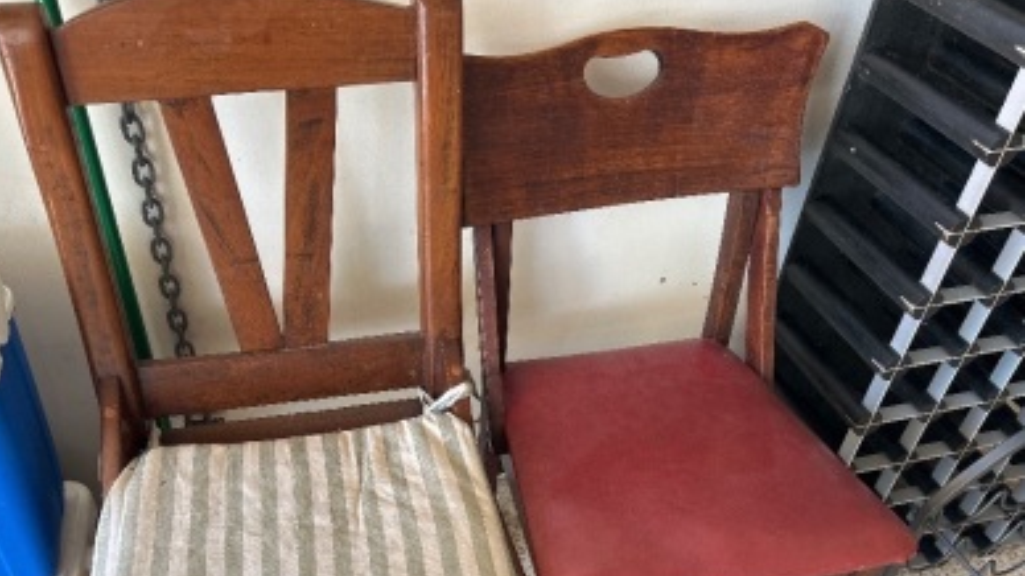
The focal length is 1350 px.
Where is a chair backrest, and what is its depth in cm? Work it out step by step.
Location: (643, 151)
Opposite edges: (466, 165), (799, 138)
Apparent size = sqrt((799 - 466)^2 + (165 - 138)^2) = 334 px
Actual size: about 34.6 cm
Depth = focal length * actual size / apparent size = 1350 * 34.6 / 334 = 139.9 cm
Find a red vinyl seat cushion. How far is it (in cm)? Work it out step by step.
Location: (680, 484)
Opposite edges: (511, 442), (912, 542)
Apparent size = sqrt((912 - 511)^2 + (542 - 442)^2) = 413 px
Actual size: about 43.1 cm
Depth = focal length * actual size / apparent size = 1350 * 43.1 / 413 = 140.9 cm
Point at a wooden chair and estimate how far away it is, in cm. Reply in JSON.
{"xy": [674, 410], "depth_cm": 148.8}
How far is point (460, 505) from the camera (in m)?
1.329
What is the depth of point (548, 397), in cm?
151.4
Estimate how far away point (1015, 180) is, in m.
1.444
